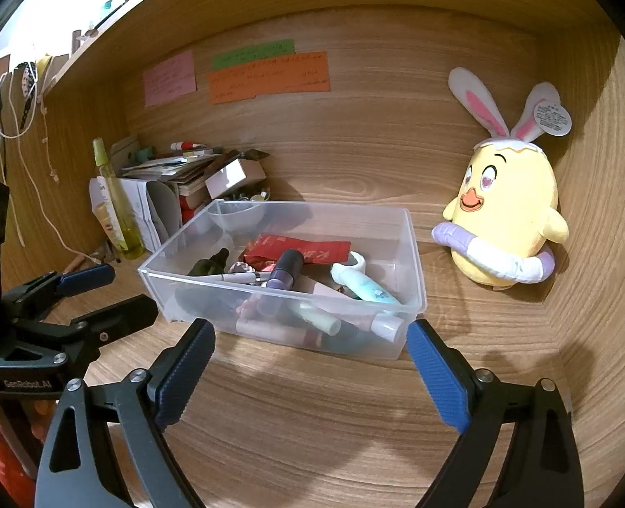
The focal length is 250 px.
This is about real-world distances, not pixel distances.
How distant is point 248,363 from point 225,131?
1.214 ft

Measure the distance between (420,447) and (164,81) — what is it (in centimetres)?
63.6

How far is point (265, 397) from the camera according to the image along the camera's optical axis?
18.4 cm

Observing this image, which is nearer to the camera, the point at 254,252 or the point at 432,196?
the point at 254,252

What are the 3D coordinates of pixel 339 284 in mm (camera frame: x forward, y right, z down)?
(277, 29, 33)

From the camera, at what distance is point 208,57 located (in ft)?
1.020

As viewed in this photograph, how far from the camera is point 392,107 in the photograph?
0.300 meters

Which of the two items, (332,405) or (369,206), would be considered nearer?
(332,405)

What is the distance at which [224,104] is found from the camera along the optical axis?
1.174 feet

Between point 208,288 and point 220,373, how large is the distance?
8.0 cm

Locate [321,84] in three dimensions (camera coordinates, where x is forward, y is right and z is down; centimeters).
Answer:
(30.8, 1.3, -24.3)

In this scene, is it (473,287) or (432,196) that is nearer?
(473,287)

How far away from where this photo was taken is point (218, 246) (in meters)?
0.339

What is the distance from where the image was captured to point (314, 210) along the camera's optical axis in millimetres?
307

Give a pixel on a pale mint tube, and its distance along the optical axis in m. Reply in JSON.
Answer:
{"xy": [365, 288], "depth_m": 0.237}

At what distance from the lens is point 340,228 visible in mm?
313

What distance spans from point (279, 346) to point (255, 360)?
0.027 metres

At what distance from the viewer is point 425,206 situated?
0.367 metres
